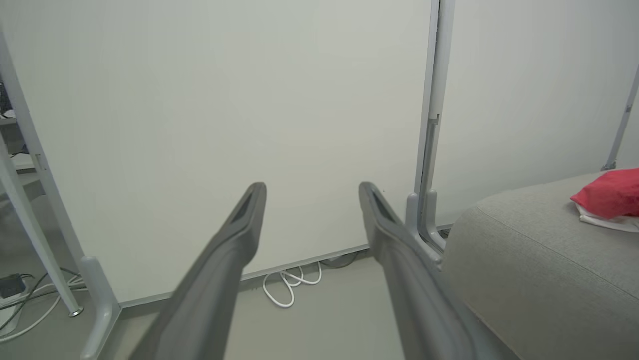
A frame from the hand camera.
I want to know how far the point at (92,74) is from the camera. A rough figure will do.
49 cm or so.
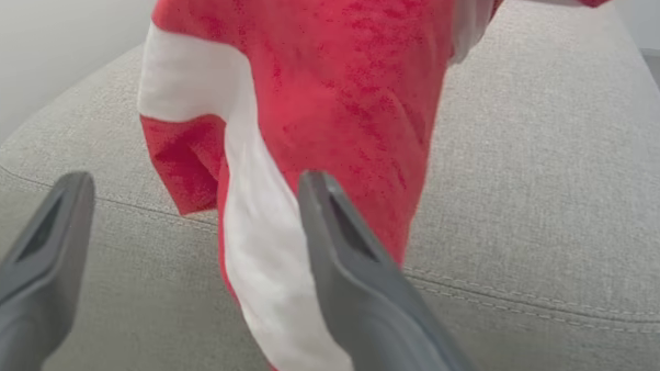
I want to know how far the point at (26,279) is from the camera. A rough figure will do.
7 cm or so.
